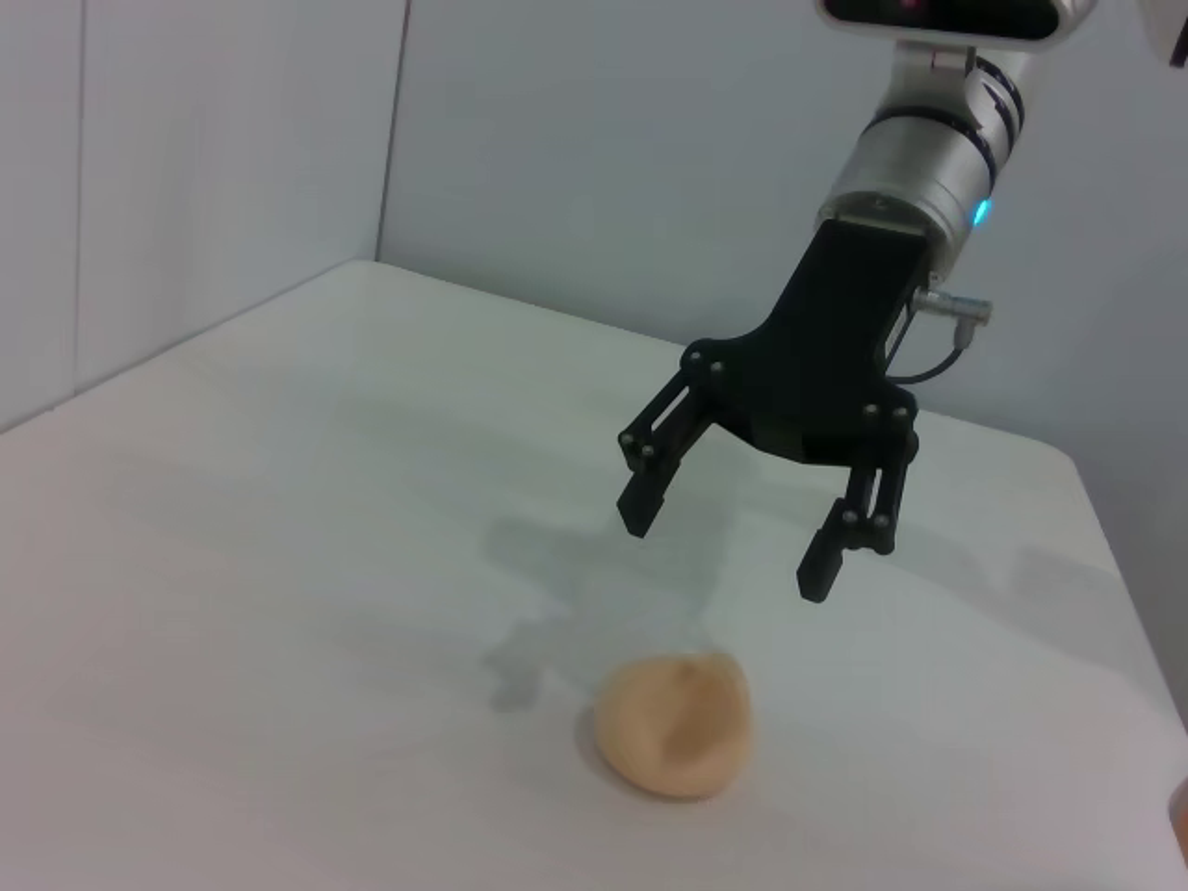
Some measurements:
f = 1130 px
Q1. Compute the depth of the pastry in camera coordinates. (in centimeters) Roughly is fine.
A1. The pastry sits 43 cm from the camera.

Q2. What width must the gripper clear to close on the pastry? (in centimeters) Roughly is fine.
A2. The width of the pastry is 6 cm.

